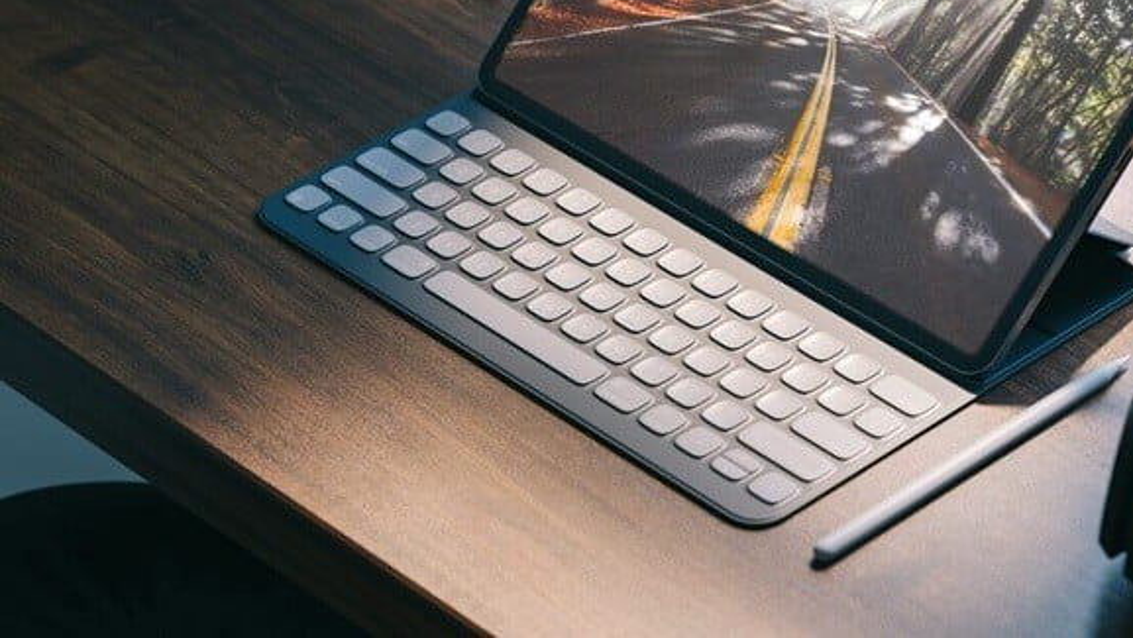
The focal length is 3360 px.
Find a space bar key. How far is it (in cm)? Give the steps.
Position in the image: (515, 328)
Opposite edges: (431, 277), (599, 377)
Span in pixels = sqrt((599 - 431)**2 + (377 - 277)**2) = 196 px
Actual span ~ 6.9 cm
Depth = focal length * actual span / span in pixels = 3360 * 6.9 / 196 = 118.3 cm
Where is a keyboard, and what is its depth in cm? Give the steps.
Position in the image: (613, 315)
Opposite edges: (324, 167), (890, 450)
Span in pixels = sqrt((890 - 324)**2 + (450 - 167)**2) = 633 px
Actual span ~ 22.2 cm
Depth = focal length * actual span / span in pixels = 3360 * 22.2 / 633 = 117.8 cm
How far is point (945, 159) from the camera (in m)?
1.19
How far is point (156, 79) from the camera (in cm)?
127.7
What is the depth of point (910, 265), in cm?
118.0
